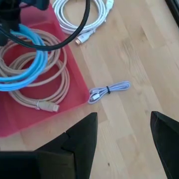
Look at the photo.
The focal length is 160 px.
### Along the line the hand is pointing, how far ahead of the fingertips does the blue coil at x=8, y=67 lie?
About 0.235 m.

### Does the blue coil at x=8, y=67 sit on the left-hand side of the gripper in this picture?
yep

